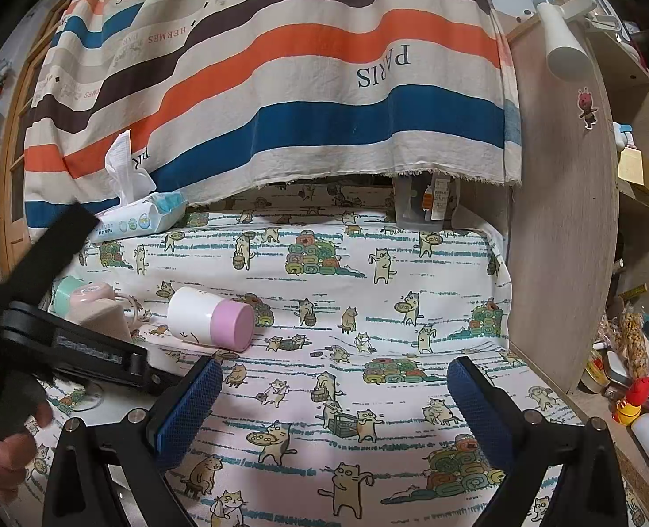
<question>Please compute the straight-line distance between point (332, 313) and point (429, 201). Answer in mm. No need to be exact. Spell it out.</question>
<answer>Two hundred eighteen millimetres</answer>
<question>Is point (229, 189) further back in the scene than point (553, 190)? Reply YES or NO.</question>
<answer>YES</answer>
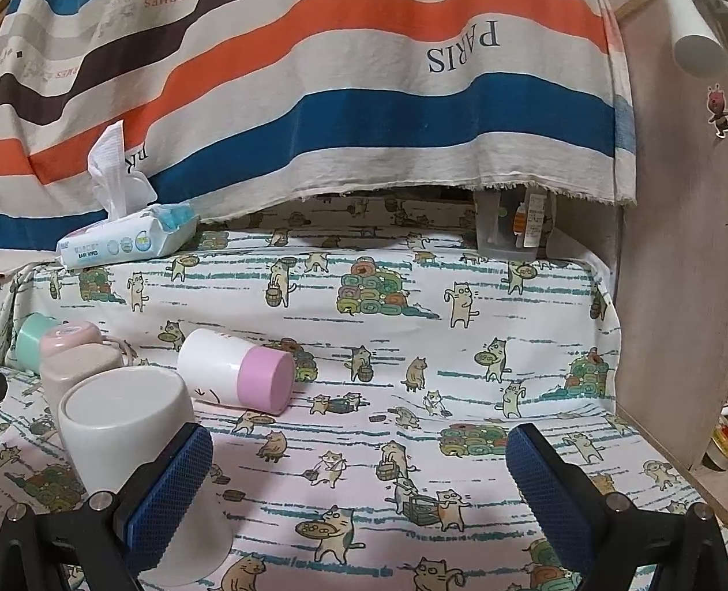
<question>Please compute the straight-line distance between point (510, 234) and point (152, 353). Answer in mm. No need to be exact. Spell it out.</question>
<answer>Four hundred sixty-four millimetres</answer>
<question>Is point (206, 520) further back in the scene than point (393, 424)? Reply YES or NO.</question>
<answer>NO</answer>
